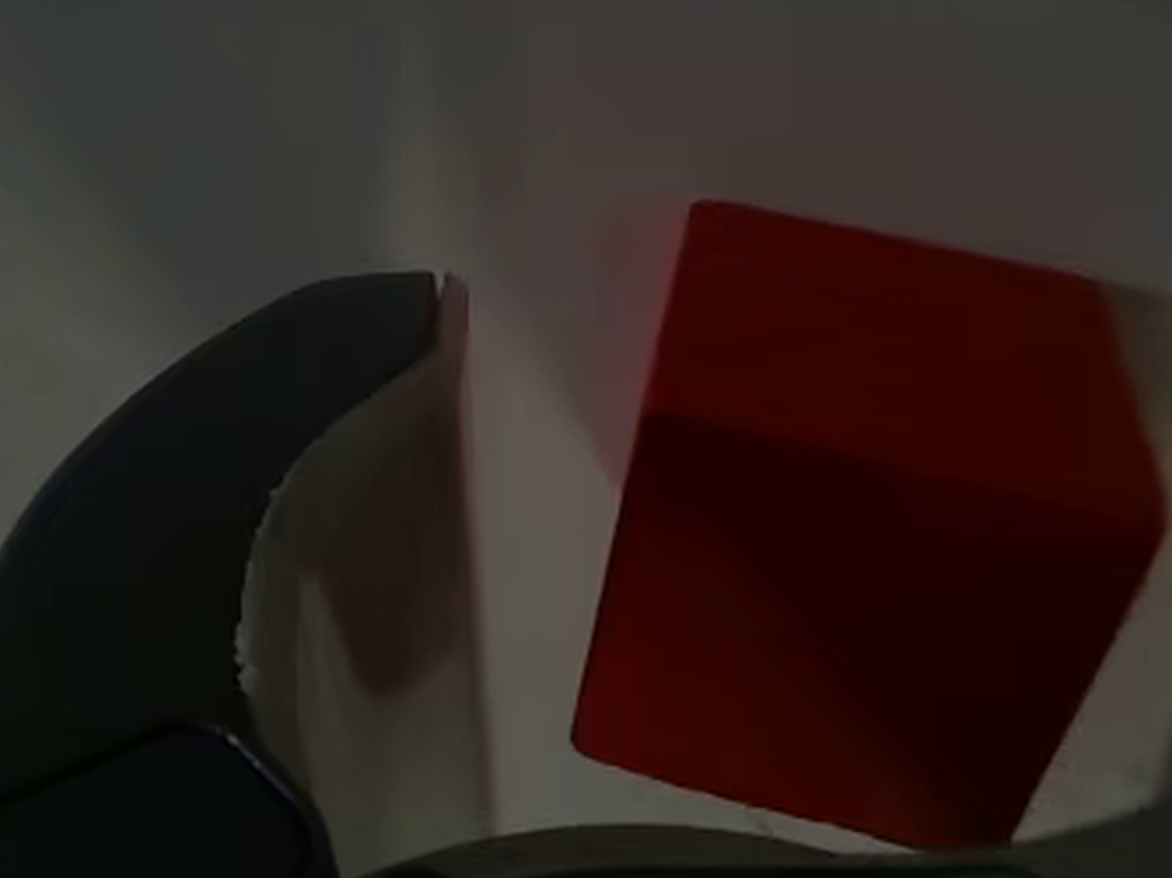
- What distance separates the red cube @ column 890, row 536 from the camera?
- ~10.4cm
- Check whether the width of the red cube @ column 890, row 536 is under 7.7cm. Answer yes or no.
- yes
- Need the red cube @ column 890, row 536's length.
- ~5.5cm
